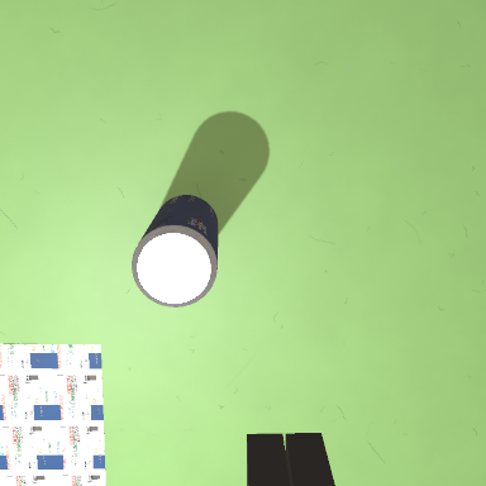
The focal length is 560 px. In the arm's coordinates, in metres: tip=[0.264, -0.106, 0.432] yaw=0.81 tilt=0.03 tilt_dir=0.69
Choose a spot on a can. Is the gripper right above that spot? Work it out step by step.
Can: at (177, 253)
Spot straight below the gripper: (238, 206)
Gap right in the picture ≈ -0.040 m
Gap up in the picture ≈ -0.005 m
Picture right, in the arm's axes = (cos(yaw), sin(yaw)) = (cos(0.81), sin(0.81)) = (0.689, 0.724)
Picture up, in the arm's axes = (-sin(yaw), cos(yaw)) = (-0.724, 0.689)
Move = gap right × picture right + gap up × picture up = -0.040 × (0.689, 0.724) + (-0.005) × (-0.724, 0.689) = (-0.024, -0.032) m
New position = tip + move = (0.264, -0.106) + (-0.024, -0.032) = (0.240, -0.138) m
Length of the move = √((-0.024)² + (-0.032)²) = 0.040 m
Lined up (within 0.02 m)? 0.040 ≥ 0.02, so no
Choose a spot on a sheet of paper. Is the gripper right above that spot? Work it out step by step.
Sheet of paper: at (15, 415)
Spot straight below the gripper: (238, 206)
Gap right in the picture ≈ -0.201 m
Gap up in the picture ≈ -0.189 m
Picture right, in the arm's axes = (cos(yaw), sin(yaw)) = (cos(0.81), sin(0.81)) = (0.689, 0.724)
Picture up, in the arm's axes = (-sin(yaw), cos(yaw)) = (-0.724, 0.689)
Move = gap right × picture right + gap up × picture up = -0.201 × (0.689, 0.724) + (-0.189) × (-0.724, 0.689) = (-0.002, -0.276) m
New position = tip + move = (0.264, -0.106) + (-0.002, -0.276) = (0.262, -0.382) m
Length of the move = √((-0.002)² + (-0.276)²) = 0.276 m
Lined up (within 0.02 m)? 0.276 ≥ 0.02, so no
